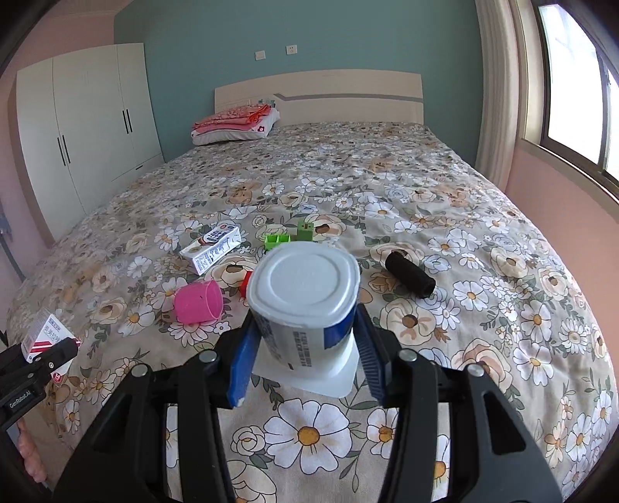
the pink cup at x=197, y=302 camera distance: 11 inches
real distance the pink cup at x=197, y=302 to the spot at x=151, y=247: 11 inches
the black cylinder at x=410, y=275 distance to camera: 12 inches
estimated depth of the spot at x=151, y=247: 18 inches
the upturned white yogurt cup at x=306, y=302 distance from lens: 4 inches
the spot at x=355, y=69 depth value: 56 inches
